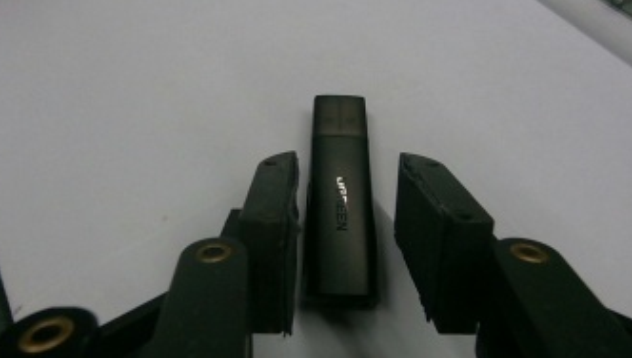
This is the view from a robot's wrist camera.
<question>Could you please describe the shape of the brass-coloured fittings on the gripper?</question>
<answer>The brass-coloured fittings are round, like small rings.</answer>
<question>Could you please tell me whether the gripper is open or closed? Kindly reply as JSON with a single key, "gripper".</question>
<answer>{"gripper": "open"}</answer>
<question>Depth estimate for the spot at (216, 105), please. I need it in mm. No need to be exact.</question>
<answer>133 millimetres</answer>
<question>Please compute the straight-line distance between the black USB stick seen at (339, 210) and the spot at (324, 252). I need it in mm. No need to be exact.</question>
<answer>10 millimetres</answer>
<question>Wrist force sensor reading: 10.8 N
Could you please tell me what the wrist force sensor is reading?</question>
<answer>The wrist force sensor is reading 10.8 N.</answer>
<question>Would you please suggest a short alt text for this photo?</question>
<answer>Black USB stick between gripper jaws</answer>
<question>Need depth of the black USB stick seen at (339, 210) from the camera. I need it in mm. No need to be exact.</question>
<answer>93 millimetres</answer>
